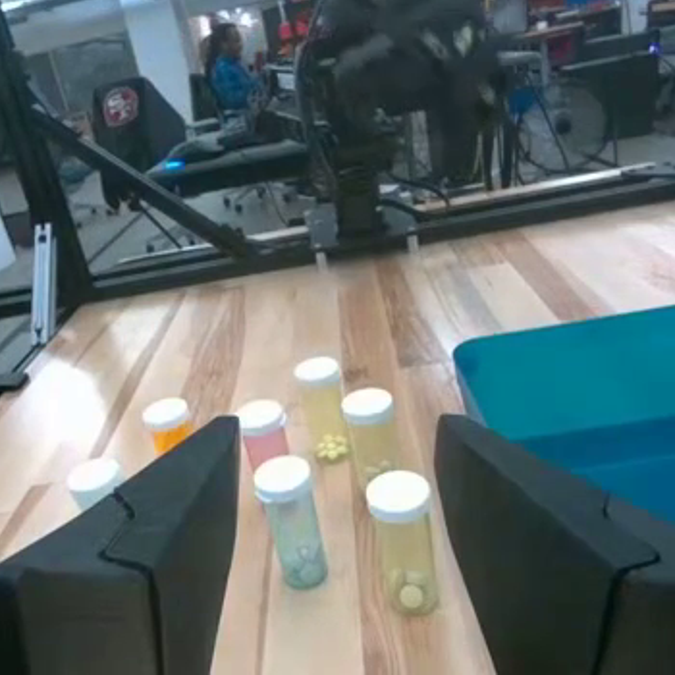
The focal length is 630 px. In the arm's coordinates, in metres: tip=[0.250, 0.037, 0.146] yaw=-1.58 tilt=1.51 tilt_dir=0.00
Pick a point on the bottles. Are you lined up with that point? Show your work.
Bottles: pixel (296, 529)
Where the gripper would land if lowered straight down: below the image
Offset right in the image ≈ -0.025 m
Offset up in the image ≈ 0.134 m
Image right, in the arm's axes = (cos(yaw), sin(yaw)) = (cos(-1.58), sin(-1.58)) = (-0.009, -1.000)
Image up, in the arm's axes = (-sin(yaw), cos(yaw)) = (1.000, -0.009)
Move = offset right × image right + offset up × image up = -0.025 × (-0.009, -1.000) + 0.134 × (1.000, -0.009) = (0.134, 0.024) m
Target = tip + move = (0.250, 0.037) + (0.134, 0.024) = (0.384, 0.061) m
Length of the move = √(0.134² + 0.024²) = 0.136 m
Lined up (within 0.02 m)? 0.136 ≥ 0.02, so no
